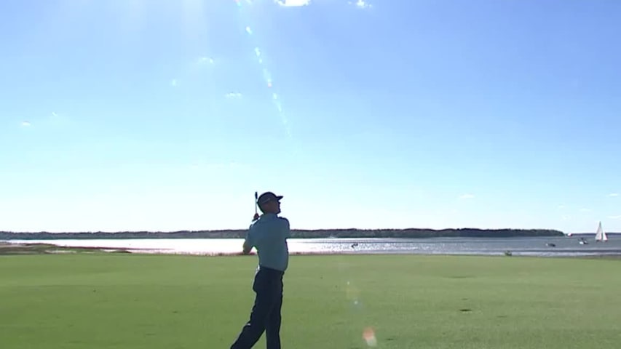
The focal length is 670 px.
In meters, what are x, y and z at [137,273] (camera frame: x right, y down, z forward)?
(-5.24, 3.00, 20.47)

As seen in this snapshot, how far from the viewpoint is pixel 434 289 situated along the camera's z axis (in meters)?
14.3

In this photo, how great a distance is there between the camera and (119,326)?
30.1 ft

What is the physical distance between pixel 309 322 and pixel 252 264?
16.7 meters

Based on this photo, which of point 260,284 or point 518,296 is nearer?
point 260,284

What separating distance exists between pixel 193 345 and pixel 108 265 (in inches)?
710

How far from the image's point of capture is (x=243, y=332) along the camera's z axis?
22.5 feet

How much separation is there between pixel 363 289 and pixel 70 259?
18.3 m

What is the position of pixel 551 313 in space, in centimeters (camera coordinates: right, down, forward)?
(366, 212, 1023)

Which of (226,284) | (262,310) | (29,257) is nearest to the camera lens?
(262,310)

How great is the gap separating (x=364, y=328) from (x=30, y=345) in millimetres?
4156

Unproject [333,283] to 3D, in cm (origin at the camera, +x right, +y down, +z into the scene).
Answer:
(54, 260, 1609)

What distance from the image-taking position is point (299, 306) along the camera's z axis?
11.4 meters

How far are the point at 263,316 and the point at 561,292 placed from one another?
868 centimetres

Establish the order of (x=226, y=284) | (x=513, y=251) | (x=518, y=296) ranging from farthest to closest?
(x=513, y=251), (x=226, y=284), (x=518, y=296)

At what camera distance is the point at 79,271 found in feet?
68.8

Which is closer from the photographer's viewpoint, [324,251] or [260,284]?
[260,284]

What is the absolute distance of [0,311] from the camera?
426 inches

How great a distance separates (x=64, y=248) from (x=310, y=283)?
170ft

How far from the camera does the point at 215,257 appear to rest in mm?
34219

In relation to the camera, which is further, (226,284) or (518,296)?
(226,284)

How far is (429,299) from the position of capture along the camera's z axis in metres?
12.3

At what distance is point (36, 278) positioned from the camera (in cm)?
1809
